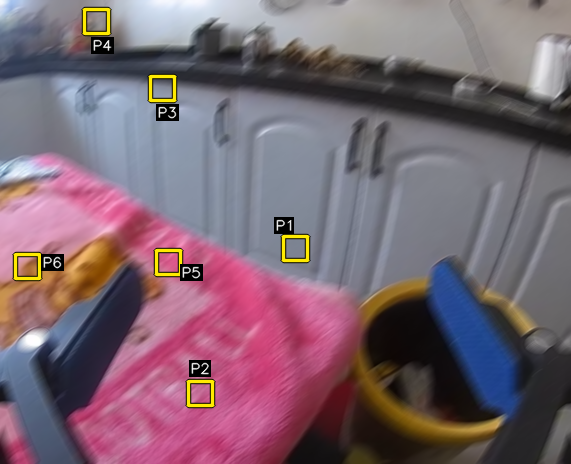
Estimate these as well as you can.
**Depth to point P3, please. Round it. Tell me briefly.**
Roughly 103 cm.

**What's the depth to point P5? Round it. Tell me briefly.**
Around 43 cm.

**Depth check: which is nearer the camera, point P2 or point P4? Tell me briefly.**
Pretty sure it's point P2.

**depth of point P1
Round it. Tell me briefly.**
I'd estimate 104 cm.

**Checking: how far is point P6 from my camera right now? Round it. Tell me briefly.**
Close to 36 cm.

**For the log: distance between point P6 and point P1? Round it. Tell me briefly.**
About 77 cm, straight-line.

